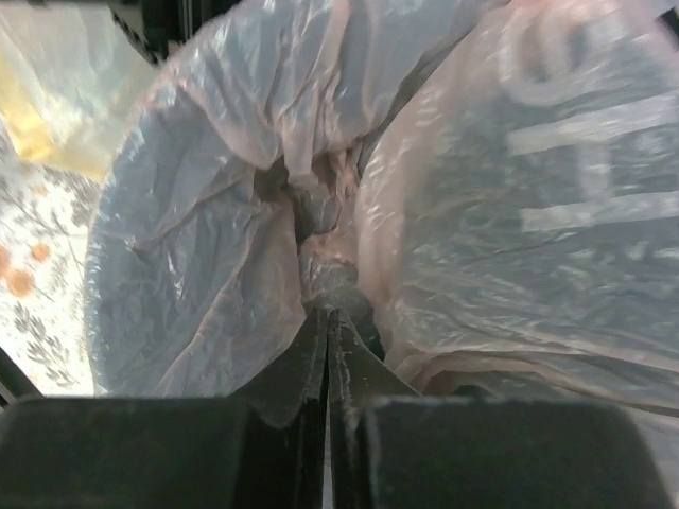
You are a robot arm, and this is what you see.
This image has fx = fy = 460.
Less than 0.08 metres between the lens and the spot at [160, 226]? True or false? false
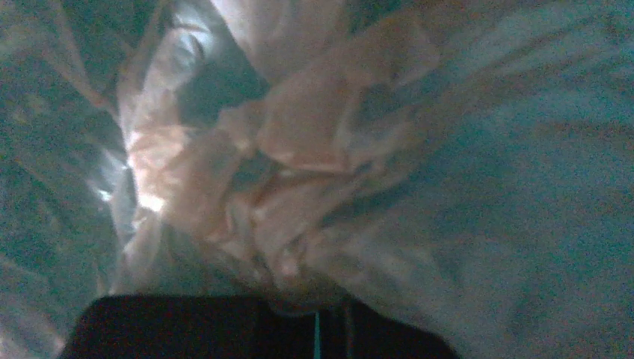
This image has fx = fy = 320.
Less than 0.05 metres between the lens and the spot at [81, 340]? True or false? true
